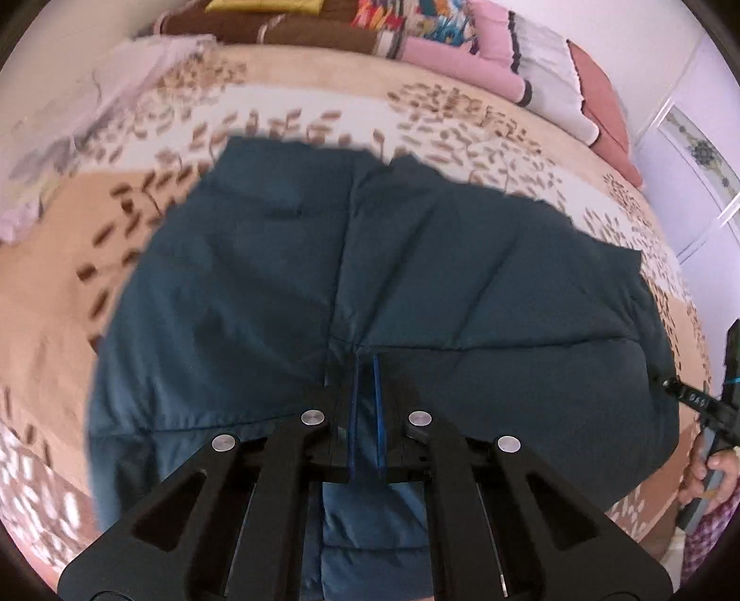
the large dark teal garment at column 370, row 256 distance to camera - 14.4 centimetres
3D distance between pixel column 526, row 284 and pixel column 518, row 95 - 77.2 centimetres
greater camera distance (pixel column 384, row 311, pixel column 235, row 380) - Pixel column 384, row 311
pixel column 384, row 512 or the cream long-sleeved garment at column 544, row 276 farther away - Cream long-sleeved garment not visible
